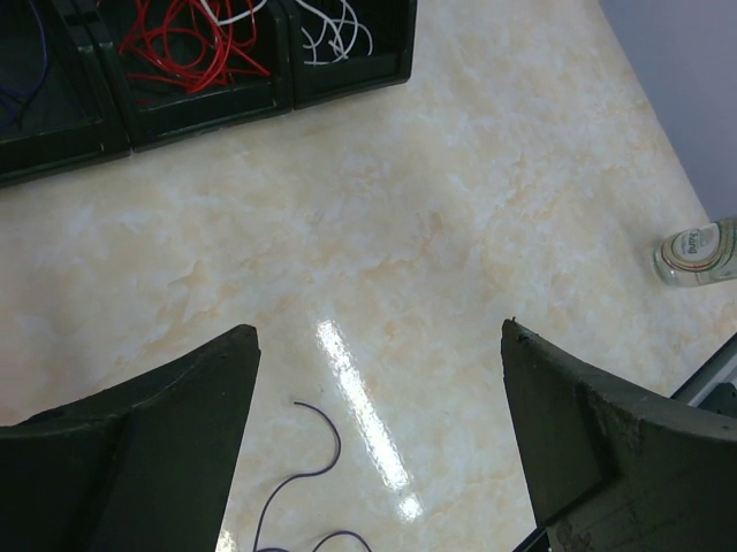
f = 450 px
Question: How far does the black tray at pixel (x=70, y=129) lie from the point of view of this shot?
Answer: It's about 26.0 centimetres away.

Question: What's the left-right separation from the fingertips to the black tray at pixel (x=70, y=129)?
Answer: I'd say 18.0 centimetres to the left.

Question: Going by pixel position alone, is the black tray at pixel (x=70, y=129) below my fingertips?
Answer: No.

